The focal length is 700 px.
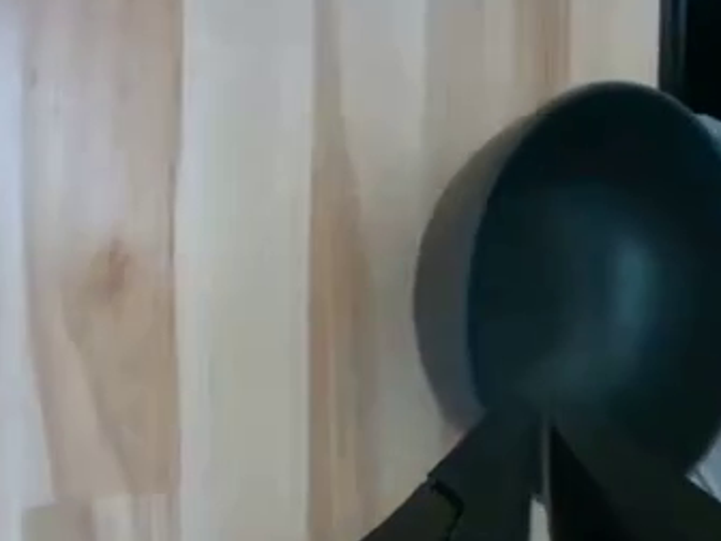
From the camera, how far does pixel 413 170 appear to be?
10.76 inches

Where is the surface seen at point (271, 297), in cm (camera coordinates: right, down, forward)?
(-2.9, 0.9, 24.7)

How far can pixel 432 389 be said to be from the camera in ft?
0.877

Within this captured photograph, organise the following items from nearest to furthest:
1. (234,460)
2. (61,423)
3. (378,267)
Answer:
(61,423)
(234,460)
(378,267)

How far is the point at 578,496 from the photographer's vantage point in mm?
75

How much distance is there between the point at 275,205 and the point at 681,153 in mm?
152

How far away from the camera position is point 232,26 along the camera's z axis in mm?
240

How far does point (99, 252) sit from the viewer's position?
223mm

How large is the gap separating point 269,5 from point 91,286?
10.9 cm

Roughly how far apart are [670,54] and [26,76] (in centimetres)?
29.2

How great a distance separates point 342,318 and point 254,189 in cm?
5.6

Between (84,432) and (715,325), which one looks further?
(715,325)

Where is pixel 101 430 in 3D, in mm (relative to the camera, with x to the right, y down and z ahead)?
(-77, 49, 223)

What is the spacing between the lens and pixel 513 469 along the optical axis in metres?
0.075

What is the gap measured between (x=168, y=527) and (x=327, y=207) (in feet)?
0.392

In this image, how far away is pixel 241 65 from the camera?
241 mm

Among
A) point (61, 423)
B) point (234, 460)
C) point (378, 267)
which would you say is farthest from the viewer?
point (378, 267)

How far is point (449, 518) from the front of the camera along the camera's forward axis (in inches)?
2.52

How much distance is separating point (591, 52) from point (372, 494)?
222 millimetres

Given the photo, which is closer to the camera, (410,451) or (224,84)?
(224,84)

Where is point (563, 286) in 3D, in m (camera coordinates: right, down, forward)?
(0.086, 0.007, 0.284)

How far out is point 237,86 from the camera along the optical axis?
0.790 feet
